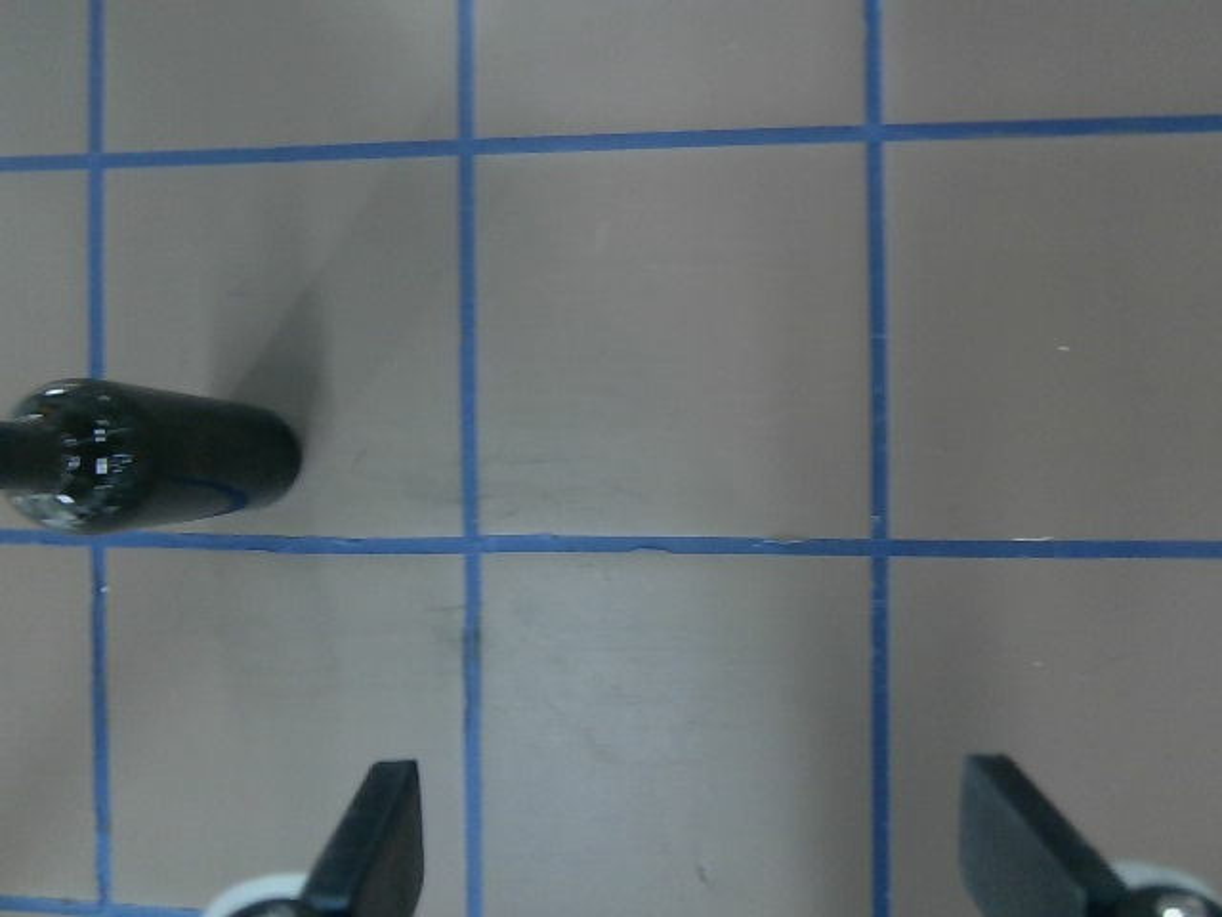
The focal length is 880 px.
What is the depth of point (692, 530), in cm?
52.0
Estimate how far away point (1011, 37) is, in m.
0.500
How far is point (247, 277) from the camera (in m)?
0.547
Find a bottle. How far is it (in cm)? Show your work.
Location: (100, 457)
Endpoints: (150, 390), (150, 524)
Size in pixels = 524 - 390 = 134 px
True size ≈ 6.3 cm
Distance from the camera = focal length · true size / size in pixels = 880 · 6.3 / 134 = 41.4 cm
